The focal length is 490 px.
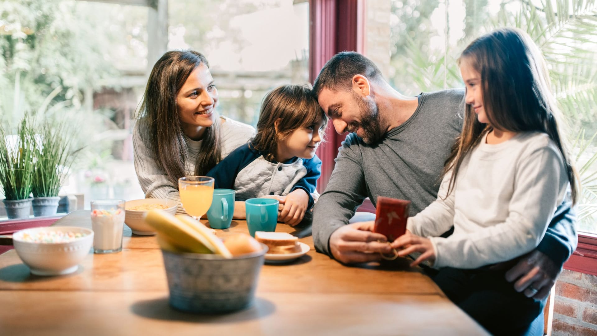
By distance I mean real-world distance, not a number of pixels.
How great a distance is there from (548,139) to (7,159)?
267 cm

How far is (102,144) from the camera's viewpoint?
3.14m

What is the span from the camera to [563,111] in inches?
84.4

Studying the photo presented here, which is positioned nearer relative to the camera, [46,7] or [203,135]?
[203,135]

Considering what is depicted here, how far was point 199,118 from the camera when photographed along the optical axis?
81.7 inches

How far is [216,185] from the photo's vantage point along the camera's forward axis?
2.00 m

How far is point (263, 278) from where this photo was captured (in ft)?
3.72

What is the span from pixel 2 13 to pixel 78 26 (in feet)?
1.33

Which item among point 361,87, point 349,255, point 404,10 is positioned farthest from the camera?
point 404,10

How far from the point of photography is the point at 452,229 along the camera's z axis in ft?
5.14

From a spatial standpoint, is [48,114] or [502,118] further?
[48,114]

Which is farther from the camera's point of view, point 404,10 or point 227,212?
point 404,10

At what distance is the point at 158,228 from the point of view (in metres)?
0.92

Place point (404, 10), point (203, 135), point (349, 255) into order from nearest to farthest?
point (349, 255), point (203, 135), point (404, 10)

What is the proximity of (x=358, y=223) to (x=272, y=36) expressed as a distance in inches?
87.7

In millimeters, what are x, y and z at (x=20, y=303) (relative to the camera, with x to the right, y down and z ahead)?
(-551, 269, 965)

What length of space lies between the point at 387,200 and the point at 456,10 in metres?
1.80

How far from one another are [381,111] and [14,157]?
2.07 m

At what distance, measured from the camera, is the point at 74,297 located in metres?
1.00

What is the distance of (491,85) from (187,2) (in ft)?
7.74

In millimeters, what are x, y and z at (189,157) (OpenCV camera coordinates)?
(-484, -47, 2156)

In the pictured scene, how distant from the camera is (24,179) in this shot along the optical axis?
2738 mm

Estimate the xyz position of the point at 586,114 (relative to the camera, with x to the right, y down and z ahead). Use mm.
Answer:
(1241, -228, 2098)
